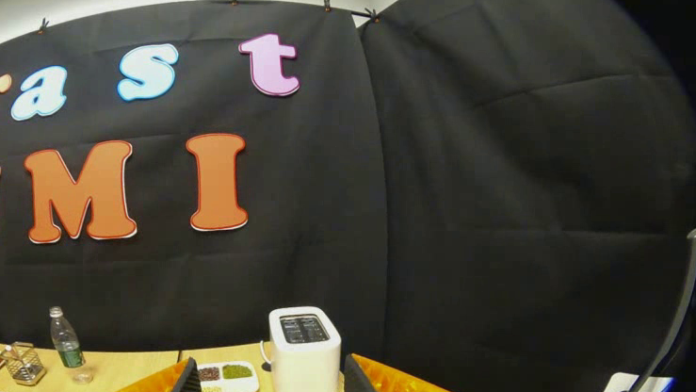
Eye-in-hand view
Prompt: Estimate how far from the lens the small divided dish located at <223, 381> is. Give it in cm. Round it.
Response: approx. 49 cm

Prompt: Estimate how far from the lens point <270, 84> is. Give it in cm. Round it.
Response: approx. 93 cm

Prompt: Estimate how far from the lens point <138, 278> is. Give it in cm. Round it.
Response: approx. 68 cm

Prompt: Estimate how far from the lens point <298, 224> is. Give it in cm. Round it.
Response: approx. 93 cm

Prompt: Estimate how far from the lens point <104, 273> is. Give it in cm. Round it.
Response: approx. 63 cm

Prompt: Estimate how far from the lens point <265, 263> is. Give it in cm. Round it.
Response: approx. 87 cm

